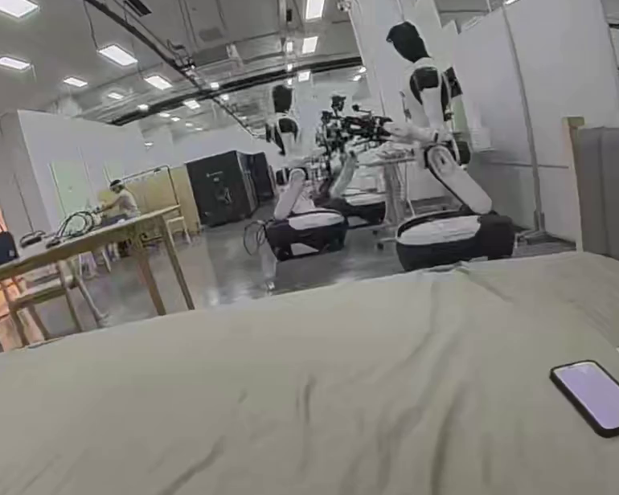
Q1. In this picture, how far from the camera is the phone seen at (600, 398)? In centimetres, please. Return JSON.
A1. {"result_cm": 49}

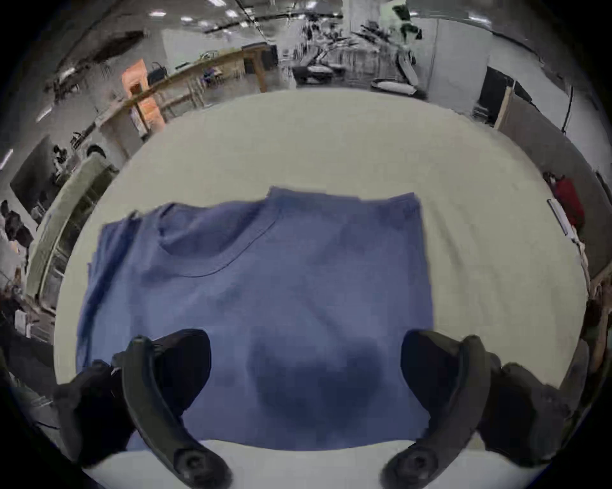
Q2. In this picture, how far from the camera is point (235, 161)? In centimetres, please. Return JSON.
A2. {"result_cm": 28}

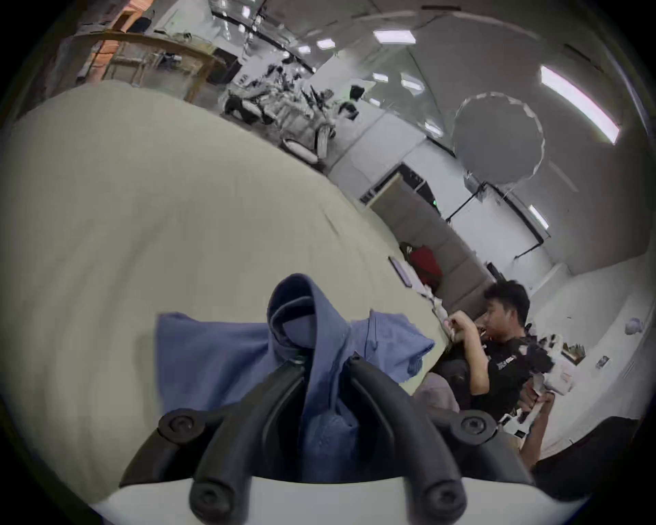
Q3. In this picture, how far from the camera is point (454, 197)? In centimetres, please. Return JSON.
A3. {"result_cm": 598}

